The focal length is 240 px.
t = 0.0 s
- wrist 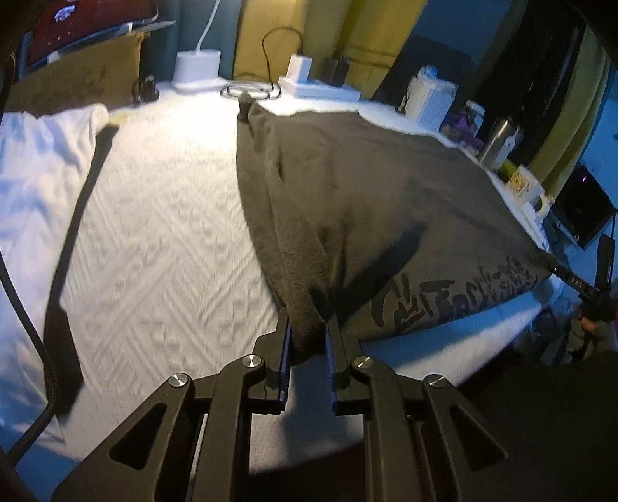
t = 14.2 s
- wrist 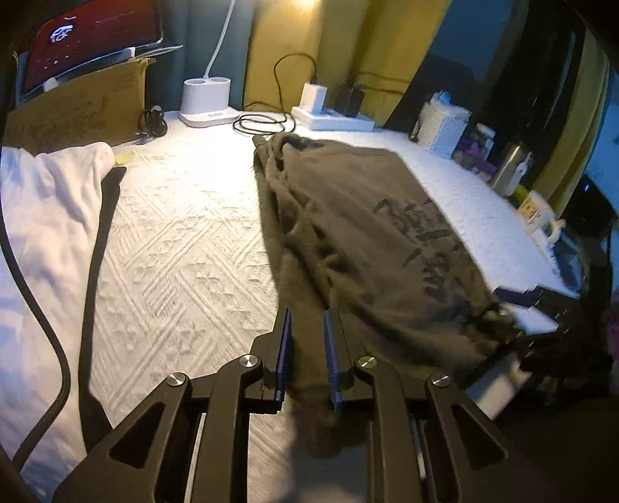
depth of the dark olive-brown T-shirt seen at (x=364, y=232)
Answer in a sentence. In camera coordinates, the dark olive-brown T-shirt seen at (x=364, y=232) has a depth of 7.5 inches.
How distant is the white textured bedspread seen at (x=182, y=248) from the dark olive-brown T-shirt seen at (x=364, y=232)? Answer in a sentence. The straight-line distance between the dark olive-brown T-shirt seen at (x=364, y=232) and the white textured bedspread seen at (x=182, y=248) is 5.9 inches.
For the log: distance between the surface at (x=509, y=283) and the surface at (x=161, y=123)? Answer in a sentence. The straight-line distance between the surface at (x=509, y=283) and the surface at (x=161, y=123) is 23.1 inches.
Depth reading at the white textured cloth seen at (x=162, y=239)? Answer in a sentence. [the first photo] The range from the camera to the white textured cloth seen at (x=162, y=239) is 5.8 inches.
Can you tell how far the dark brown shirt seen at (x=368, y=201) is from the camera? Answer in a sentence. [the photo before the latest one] Looking through the camera, the dark brown shirt seen at (x=368, y=201) is about 8.0 inches away.
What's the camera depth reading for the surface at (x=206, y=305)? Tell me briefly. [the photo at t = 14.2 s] The scene depth at the surface at (x=206, y=305) is 5.9 inches.
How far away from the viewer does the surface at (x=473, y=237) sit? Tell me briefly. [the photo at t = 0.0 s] The depth of the surface at (x=473, y=237) is 9.4 inches.
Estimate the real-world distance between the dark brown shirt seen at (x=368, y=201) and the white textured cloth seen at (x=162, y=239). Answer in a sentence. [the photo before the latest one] distance from the dark brown shirt seen at (x=368, y=201) to the white textured cloth seen at (x=162, y=239) is roughly 6.7 inches
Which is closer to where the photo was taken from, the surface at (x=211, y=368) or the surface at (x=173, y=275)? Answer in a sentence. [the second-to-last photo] Of the surface at (x=211, y=368) and the surface at (x=173, y=275), the lower depth value goes to the surface at (x=211, y=368).
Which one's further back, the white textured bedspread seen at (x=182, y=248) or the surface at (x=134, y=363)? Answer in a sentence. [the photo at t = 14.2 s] Comparing how far the white textured bedspread seen at (x=182, y=248) and the surface at (x=134, y=363) are from the camera, the farther is the white textured bedspread seen at (x=182, y=248).
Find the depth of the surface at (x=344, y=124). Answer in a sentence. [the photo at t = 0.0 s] The z-distance from the camera to the surface at (x=344, y=124) is 12.8 inches.
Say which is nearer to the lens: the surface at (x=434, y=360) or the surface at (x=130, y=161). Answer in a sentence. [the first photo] Out of the surface at (x=434, y=360) and the surface at (x=130, y=161), closest to the camera is the surface at (x=434, y=360).
